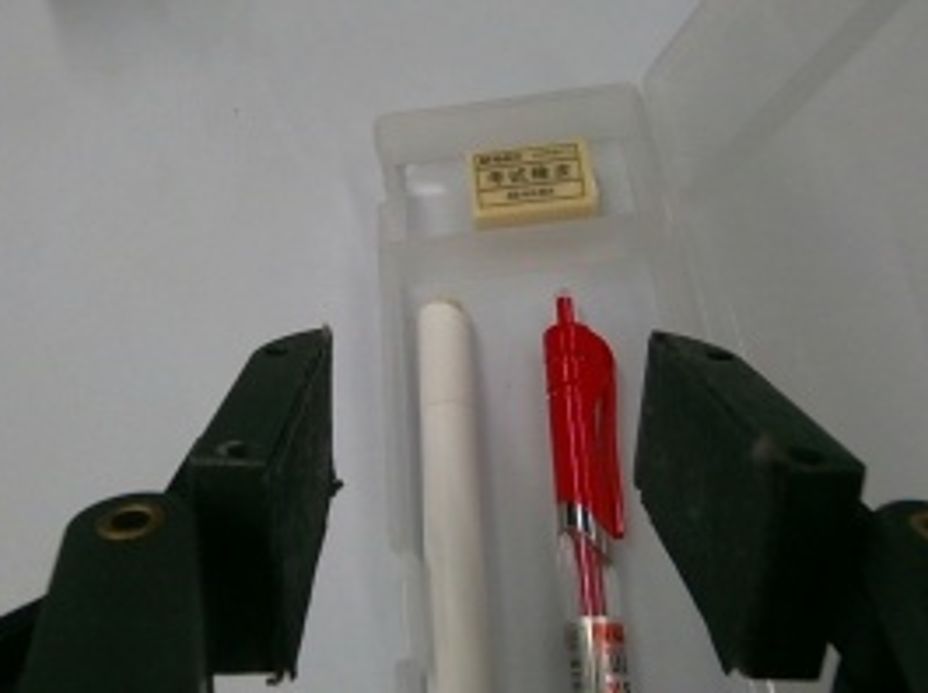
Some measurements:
**Check the length of the small cream eraser.**
~0.031 m

**What is the depth value of the white stick?**
~0.164 m

**Say which is more distant from the camera: the glossy red pen or the small cream eraser.**
the small cream eraser

